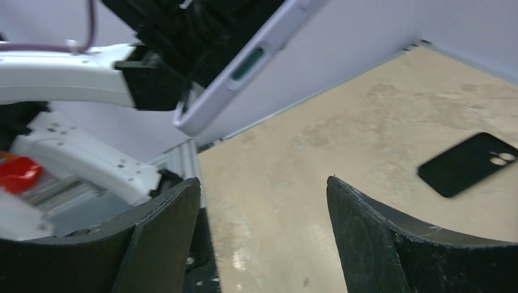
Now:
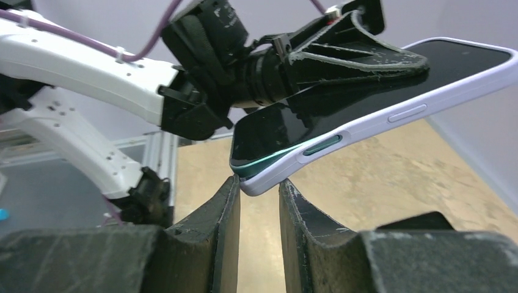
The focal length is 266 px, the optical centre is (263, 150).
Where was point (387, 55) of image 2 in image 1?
moved
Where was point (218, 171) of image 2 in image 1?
[242, 163]
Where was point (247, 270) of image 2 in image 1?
[292, 246]
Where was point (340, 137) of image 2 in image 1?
moved
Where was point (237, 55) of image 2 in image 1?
moved
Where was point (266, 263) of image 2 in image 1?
[311, 234]
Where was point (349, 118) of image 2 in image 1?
moved
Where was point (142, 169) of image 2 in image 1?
[159, 171]
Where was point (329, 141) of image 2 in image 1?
moved
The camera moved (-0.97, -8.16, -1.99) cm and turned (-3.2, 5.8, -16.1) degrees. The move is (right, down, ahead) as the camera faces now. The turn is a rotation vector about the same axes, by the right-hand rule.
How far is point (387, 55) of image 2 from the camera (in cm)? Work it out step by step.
Match in image 1: it moved, so can't triangulate
Estimated depth ≈ 15.0 cm
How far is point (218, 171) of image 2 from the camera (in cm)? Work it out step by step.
Match in image 1: (242, 163)
Lens distortion: small
Without the rotation = (242, 163) rotated by (3.2, -5.8, 16.1) degrees = (214, 138)
Shift in y = 138 - 171 = -33 px
Pixels from centre = 138 - 150 = -12 px
Depth = (focal length × move down - pixels from centre × move ahead) / shift = (266 × (-8.16) - (-12) × (-1.99)) / (-33) = (-2170.56 - 23.88) / (-33) = -2194.44 / (-33) = 66.5 cm
